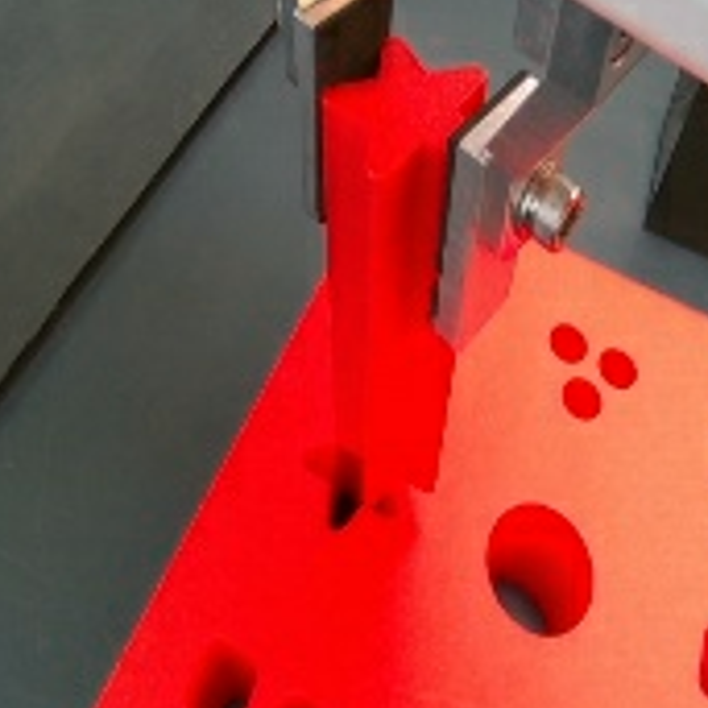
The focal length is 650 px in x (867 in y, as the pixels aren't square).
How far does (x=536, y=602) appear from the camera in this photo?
0.25 meters

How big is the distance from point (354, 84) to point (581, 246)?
249mm

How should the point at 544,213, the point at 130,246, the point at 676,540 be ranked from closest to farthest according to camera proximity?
the point at 544,213 → the point at 676,540 → the point at 130,246

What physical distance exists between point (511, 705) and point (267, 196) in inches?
9.32

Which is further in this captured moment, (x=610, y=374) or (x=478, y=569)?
(x=610, y=374)

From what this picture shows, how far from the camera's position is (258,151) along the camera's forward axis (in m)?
0.37

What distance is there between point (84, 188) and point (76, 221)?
0.01m

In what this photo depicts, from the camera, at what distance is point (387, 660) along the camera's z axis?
19.6 cm

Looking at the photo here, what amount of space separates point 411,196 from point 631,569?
0.14 m

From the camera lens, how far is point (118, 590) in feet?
0.83

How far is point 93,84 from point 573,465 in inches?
10.43

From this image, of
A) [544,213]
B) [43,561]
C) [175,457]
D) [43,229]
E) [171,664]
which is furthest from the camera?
[43,229]

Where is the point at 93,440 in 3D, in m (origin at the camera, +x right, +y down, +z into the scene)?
(-0.114, 0.029, 0.282)

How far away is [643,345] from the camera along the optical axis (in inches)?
10.12

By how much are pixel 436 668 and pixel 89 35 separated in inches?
10.99

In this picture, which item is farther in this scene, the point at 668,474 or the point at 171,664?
the point at 668,474

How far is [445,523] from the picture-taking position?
218 mm

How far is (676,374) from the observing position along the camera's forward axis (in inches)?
9.89

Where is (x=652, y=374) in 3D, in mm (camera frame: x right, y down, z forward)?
(116, 6, 251)

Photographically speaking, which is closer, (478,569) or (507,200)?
(507,200)

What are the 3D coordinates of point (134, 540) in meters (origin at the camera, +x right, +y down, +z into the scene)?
(-0.089, 0.057, 0.262)

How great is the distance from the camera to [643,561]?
0.21m

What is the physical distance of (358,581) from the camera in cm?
20.7
